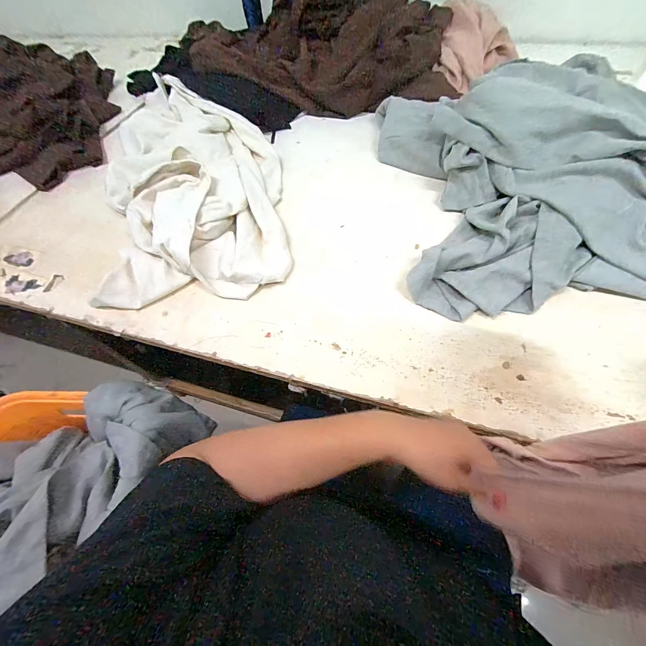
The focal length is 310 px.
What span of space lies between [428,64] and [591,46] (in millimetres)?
584

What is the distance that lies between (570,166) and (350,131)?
17.87 inches

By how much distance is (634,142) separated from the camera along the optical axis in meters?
0.417

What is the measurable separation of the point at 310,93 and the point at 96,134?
54.2cm

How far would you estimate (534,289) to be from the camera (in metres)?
0.424

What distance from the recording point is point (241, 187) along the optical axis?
54.6 cm

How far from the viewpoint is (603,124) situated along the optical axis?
1.455 feet

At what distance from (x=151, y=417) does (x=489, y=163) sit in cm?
70.0

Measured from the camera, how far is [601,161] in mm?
434

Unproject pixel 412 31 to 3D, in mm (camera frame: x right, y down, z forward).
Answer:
(217, -709, 742)

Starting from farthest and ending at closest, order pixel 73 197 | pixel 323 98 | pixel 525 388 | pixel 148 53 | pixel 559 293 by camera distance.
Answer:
1. pixel 148 53
2. pixel 323 98
3. pixel 73 197
4. pixel 559 293
5. pixel 525 388

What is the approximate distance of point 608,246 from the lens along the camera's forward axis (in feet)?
1.415

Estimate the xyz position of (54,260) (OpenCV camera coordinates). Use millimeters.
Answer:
(-482, -112, 548)

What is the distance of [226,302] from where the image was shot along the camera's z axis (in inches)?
18.96

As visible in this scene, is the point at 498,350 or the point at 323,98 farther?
the point at 323,98

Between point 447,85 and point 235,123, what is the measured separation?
0.502 metres

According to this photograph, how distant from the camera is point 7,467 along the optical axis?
59.1 centimetres

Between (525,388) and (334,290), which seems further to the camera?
(334,290)

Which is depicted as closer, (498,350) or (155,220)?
(498,350)

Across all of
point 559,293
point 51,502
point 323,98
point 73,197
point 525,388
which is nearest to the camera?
point 525,388

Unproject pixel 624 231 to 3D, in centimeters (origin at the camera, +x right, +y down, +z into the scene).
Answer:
(42.7, -12.9, 43.3)

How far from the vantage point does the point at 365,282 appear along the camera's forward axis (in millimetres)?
488

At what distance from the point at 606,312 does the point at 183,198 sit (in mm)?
655
